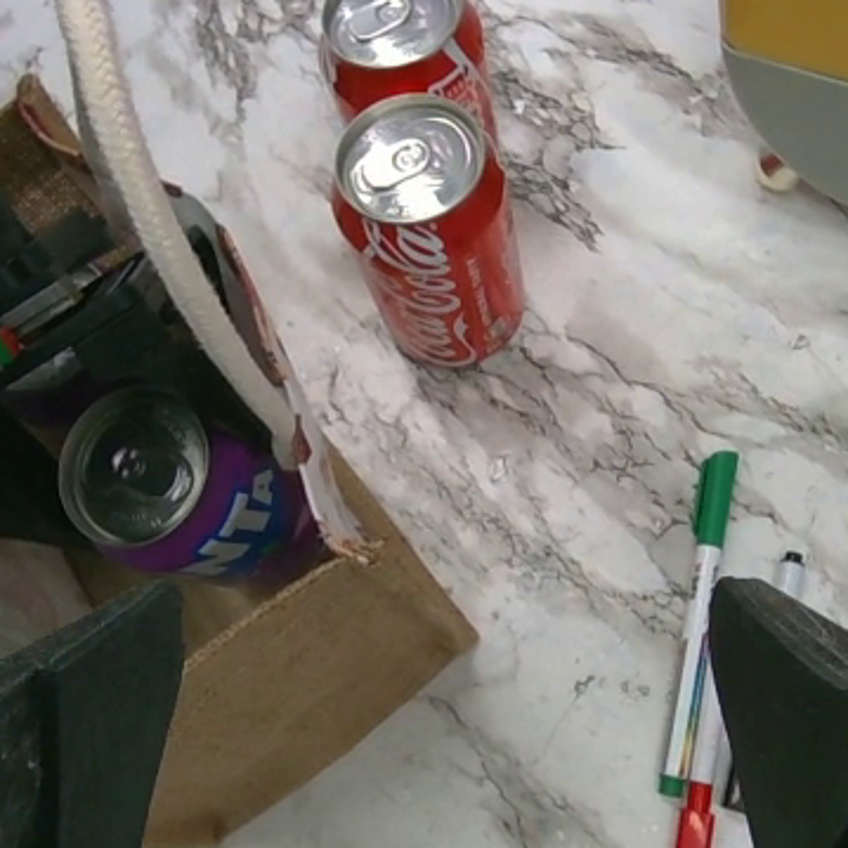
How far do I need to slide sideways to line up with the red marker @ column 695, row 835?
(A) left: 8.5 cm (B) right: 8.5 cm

(B)

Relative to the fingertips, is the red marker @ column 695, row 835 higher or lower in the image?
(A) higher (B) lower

(B)

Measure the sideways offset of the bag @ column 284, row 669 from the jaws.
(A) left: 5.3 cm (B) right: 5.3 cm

(A)

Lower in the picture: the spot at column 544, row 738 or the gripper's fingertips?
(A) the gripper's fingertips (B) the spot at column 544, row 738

(B)

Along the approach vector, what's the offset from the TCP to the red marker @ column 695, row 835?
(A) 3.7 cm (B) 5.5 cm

(A)

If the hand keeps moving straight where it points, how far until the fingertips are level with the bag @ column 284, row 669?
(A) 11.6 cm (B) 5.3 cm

(B)

